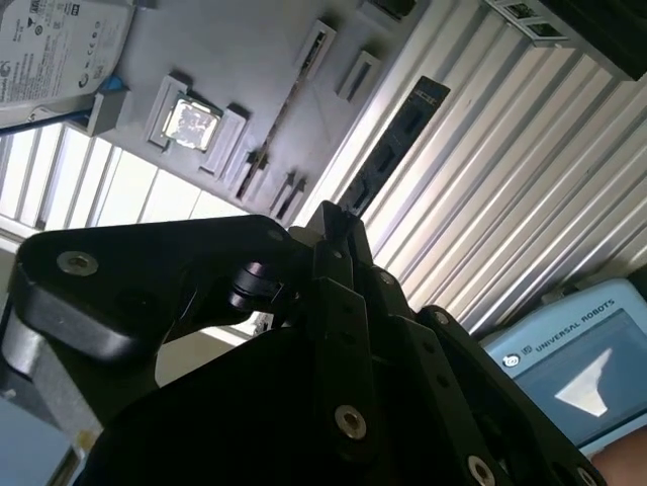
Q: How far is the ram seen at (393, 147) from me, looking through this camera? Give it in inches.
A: roughly 5.5 in
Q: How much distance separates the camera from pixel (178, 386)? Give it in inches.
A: roughly 2.6 in
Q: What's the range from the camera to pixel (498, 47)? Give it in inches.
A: roughly 11.6 in
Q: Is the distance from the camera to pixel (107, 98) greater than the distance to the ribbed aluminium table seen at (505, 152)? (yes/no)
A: no
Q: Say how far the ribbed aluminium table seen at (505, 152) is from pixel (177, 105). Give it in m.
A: roughly 0.263 m
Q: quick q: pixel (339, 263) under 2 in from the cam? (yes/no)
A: no
